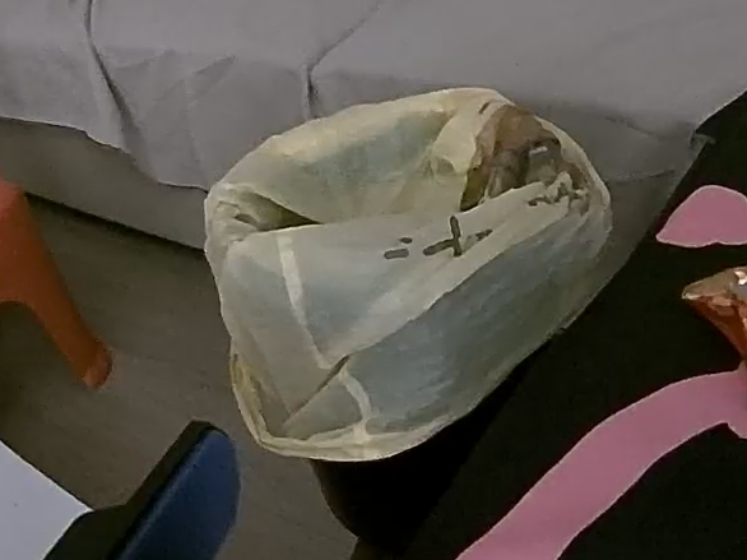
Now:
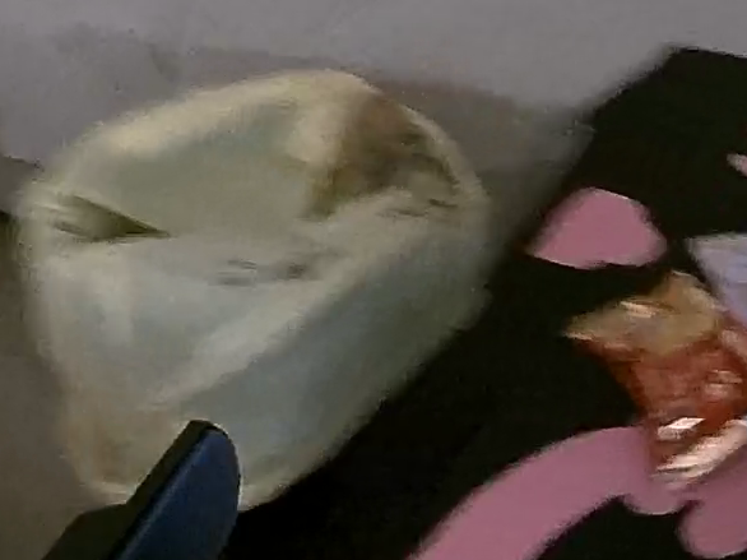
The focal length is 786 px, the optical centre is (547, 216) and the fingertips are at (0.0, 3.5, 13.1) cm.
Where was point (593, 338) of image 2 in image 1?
[702, 298]
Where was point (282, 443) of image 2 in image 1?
[435, 393]
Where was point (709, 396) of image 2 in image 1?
out of view
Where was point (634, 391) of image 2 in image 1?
[737, 339]
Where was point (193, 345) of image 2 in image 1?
[359, 307]
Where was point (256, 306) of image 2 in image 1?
[415, 276]
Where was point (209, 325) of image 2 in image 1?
[373, 292]
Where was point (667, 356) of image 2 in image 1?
out of view
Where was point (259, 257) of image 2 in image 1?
[415, 236]
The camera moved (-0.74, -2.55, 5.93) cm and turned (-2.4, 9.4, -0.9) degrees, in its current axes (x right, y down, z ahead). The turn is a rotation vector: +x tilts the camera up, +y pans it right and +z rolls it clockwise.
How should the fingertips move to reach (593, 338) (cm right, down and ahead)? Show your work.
Same point in image 1: (702, 298)
Lens distortion: small
With the camera's turn undone = (702, 298) rotated by (2.4, -9.4, 0.9) degrees = (570, 265)
Disparity in y = 265 - 338 = -73 px
Pixels from centre = 265 - 216 = 49 px
Depth = (focal length × move down - pixels from centre × move ahead) / disparity = (786 × (-2.55) - 49 × 5.93) / (-73) = (-2004.3 - 290.57) / (-73) = -2294.87 / (-73) = 31.4 cm
Right of the camera = (x - centre x) × depth / focal length = (593 - 547) × 31.4 / 786 = 1.8 cm
Down from the camera = (y - centre y) × depth / focal length = (338 - 216) × 31.4 / 786 = 4.9 cm
Offset = (right, down, depth) - fingertips = (1.8, 4.9, 31.4) - (0.0, 3.5, 13.1) = (1.8, 1.4, 18.3) cm
Would the fingertips close on that exact spot? no
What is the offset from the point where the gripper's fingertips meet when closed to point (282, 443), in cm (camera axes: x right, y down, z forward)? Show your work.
Same point in image 1: (435, 393)
Lens distortion: too large to triangulate
Estimated depth ≈ 31.7 cm
Right of the camera ≈ -11.5 cm
Down from the camera ≈ 9.8 cm
Offset = (right, down, depth) - fingertips = (-11.5, 9.8, 31.7) - (0.0, 3.5, 13.1) = (-11.5, 6.3, 18.6) cm
Would the fingertips close on that exact spot? no
